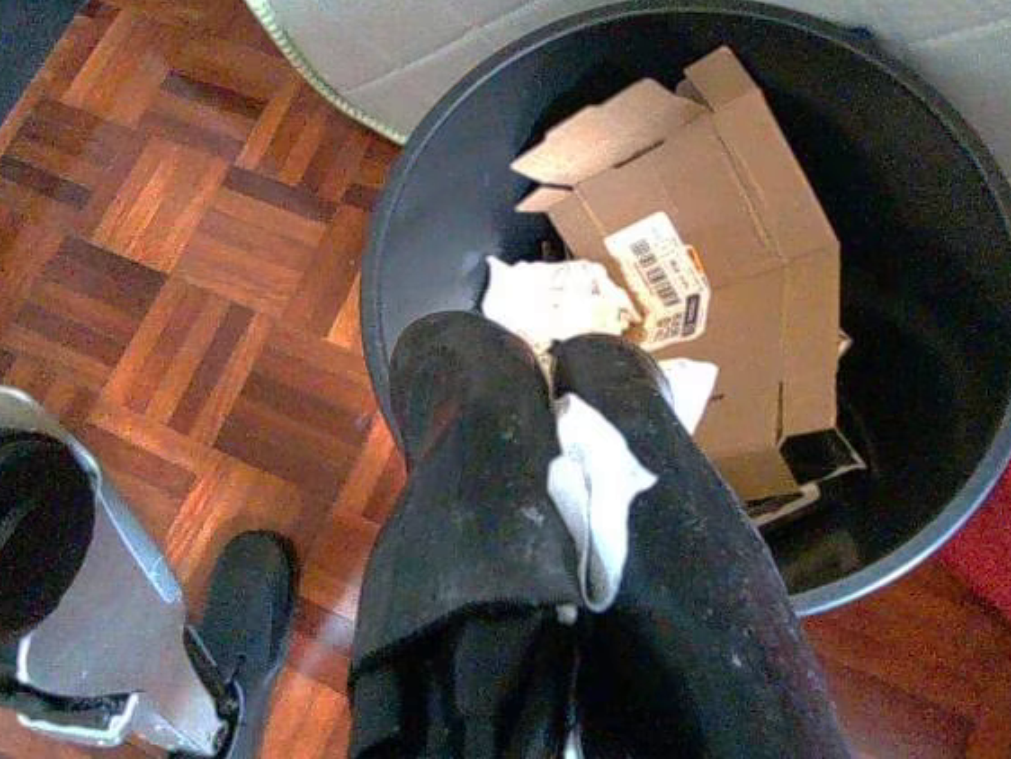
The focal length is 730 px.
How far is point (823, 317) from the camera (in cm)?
37.5
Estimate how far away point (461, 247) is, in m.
0.449
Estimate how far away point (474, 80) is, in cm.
36.0
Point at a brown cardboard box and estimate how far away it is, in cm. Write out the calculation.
Pixel: (700, 155)
Endpoints: (603, 102), (836, 405)
Size in pixels = sqrt((836 - 603)^2 + (405 - 102)^2) = 382 px
True size ≈ 19.4 cm
Depth = focal length * true size / size in pixels = 730 * 19.4 / 382 = 37.1 cm
